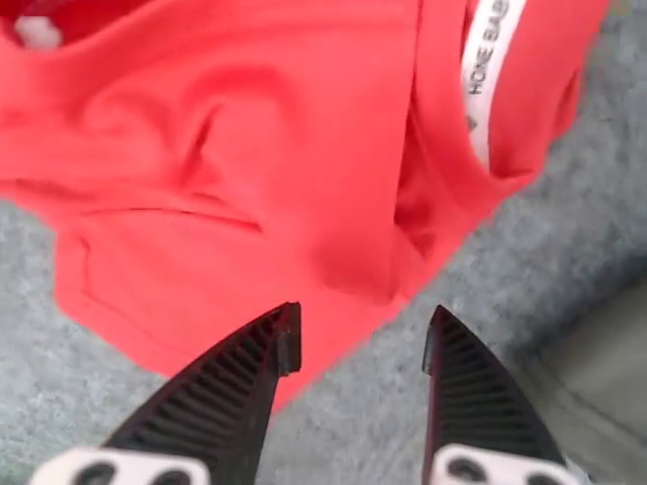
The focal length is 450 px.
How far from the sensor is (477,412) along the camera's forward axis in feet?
0.289

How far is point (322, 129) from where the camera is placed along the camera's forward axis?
0.137m

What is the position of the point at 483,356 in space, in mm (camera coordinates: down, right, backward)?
(26, 35, -106)

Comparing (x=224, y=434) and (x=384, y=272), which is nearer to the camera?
(x=224, y=434)

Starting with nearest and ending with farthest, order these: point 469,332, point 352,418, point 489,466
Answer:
1. point 489,466
2. point 469,332
3. point 352,418

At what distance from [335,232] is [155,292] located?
0.082 metres

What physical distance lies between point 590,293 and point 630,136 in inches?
2.39

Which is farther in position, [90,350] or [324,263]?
[90,350]

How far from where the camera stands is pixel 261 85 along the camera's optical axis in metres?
0.137

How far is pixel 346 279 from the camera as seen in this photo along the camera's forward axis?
0.517 feet

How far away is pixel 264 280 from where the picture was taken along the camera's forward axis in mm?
176

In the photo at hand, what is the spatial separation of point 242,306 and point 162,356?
0.045m

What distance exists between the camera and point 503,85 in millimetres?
119

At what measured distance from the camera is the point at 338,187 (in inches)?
5.63

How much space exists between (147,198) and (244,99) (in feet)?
0.168

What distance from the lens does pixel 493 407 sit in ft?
0.292

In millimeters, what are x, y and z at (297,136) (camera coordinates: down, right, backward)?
(-33, -11, -139)

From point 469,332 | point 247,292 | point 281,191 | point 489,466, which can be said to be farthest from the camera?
point 247,292

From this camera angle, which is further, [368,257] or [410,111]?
[368,257]

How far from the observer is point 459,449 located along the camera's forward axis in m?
0.077

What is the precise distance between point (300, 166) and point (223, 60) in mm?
38

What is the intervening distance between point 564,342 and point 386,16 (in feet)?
0.413

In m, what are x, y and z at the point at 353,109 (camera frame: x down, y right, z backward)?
(-0.039, 0.006, -0.132)
